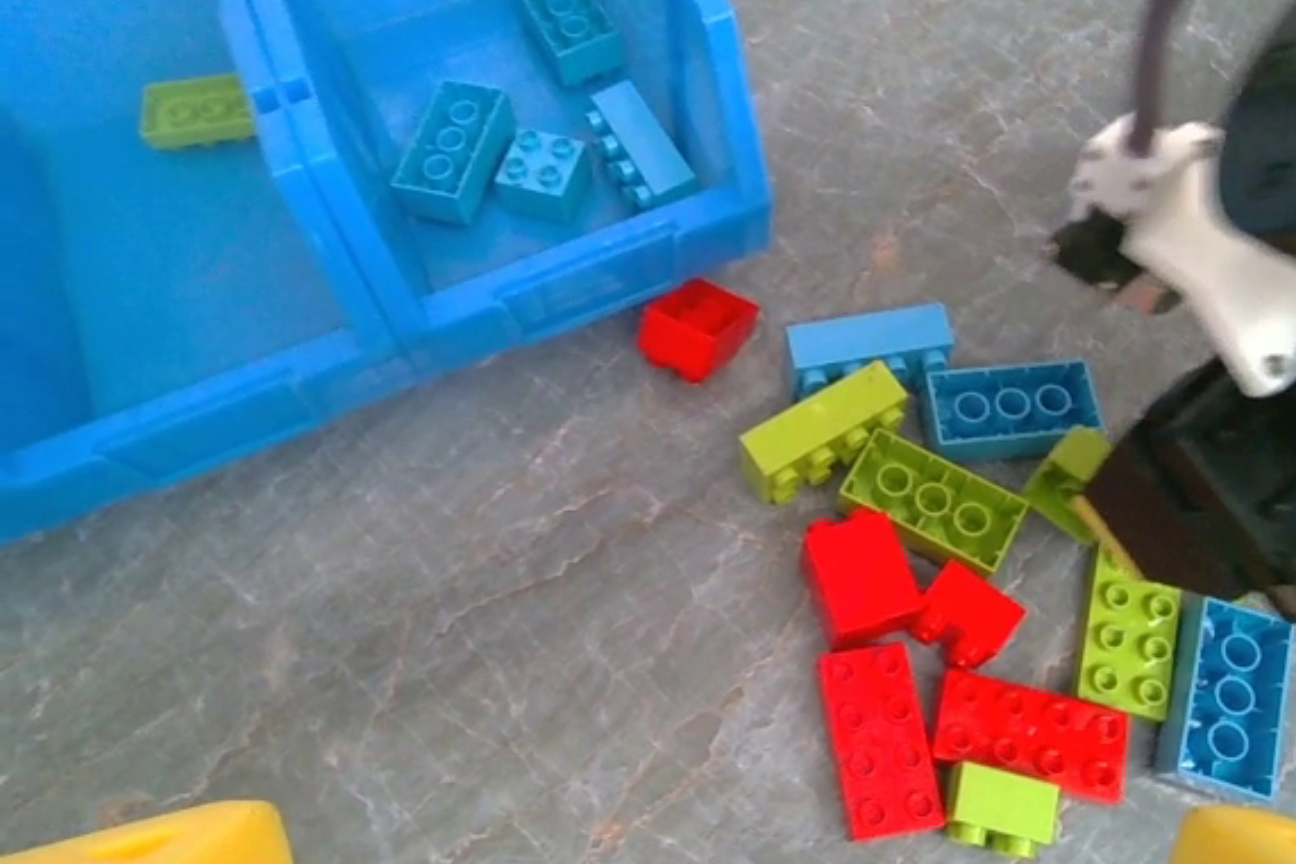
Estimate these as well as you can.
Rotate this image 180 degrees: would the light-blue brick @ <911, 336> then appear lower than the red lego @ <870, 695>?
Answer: yes
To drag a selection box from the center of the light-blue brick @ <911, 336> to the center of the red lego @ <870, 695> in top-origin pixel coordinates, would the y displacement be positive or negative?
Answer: positive
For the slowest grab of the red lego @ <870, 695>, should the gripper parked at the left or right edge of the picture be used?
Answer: left
